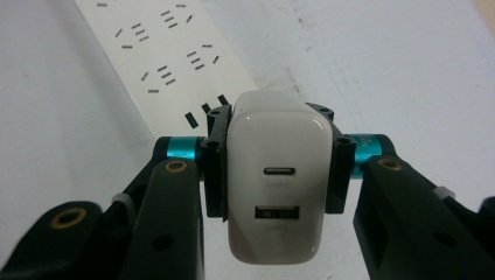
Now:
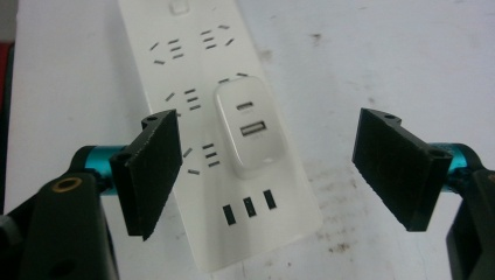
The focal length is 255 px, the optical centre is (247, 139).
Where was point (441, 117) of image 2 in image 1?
[359, 26]
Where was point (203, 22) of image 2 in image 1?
out of view
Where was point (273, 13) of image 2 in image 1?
out of view
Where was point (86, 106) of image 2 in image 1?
[39, 62]
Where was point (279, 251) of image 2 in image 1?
hidden
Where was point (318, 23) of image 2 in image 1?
out of view
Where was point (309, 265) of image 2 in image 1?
hidden
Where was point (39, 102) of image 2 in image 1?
out of view
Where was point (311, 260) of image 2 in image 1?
hidden
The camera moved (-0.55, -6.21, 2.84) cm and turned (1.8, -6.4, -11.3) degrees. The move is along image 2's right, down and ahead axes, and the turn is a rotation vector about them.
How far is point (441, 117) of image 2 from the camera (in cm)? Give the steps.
Match in image 1: (359, 26)
Lens distortion: small
With the camera's turn undone = (359, 26) rotated by (-1.8, 6.4, 11.3) degrees = (414, 57)
Parallax in y = 57 - 117 = -60 px
Pixels from centre = 57 - 139 = -82 px
Depth = (focal length · move down - pixels from centre · move ahead) / parallax = (255 · (-6.21) - (-82) · 2.84) / (-60) = (-1583.55 - (-232.88)) / (-60) = -1350.67 / (-60) = 22.5 cm
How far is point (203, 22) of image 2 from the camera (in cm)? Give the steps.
Match in image 1: out of view, so can't triangulate
Depth ≈ 19.5 cm
